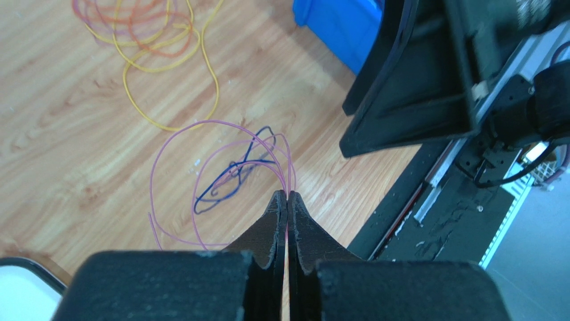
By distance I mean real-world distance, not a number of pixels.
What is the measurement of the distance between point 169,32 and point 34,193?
0.252 m

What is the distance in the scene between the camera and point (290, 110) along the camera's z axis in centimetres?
39.1

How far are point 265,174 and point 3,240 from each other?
29.1 cm

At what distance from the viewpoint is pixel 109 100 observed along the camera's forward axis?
35.4 centimetres

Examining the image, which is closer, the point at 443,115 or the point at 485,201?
the point at 443,115

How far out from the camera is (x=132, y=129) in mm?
352

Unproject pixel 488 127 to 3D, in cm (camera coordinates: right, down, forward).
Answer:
(29.3, -5.3, 42.1)

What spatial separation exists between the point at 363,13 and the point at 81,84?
0.348 meters

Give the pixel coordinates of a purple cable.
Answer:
(201, 122)

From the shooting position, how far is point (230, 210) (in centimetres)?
35.3

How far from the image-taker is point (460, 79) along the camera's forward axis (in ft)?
0.502

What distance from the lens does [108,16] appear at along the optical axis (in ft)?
1.230

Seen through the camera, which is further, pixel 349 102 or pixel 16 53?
pixel 16 53

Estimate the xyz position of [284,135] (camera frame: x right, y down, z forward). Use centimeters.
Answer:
(-0.6, -3.7, 38.3)

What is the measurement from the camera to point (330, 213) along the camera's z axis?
372 millimetres

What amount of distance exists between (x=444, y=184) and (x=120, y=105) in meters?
0.442

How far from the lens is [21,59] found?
34.7 centimetres

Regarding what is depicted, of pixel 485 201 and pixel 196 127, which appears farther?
pixel 485 201
